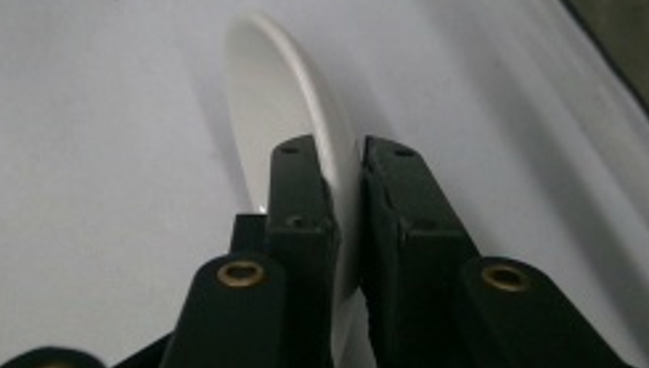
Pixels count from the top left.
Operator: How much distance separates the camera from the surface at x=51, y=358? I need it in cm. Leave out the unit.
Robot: 5.7
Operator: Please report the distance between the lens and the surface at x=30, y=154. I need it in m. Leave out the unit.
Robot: 0.130
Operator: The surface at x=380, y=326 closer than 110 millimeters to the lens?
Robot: Yes
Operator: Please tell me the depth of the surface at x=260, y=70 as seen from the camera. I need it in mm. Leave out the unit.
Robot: 117
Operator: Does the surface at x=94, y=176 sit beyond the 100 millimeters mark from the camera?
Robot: Yes
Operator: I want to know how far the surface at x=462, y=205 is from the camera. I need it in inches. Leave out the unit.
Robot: 5.0
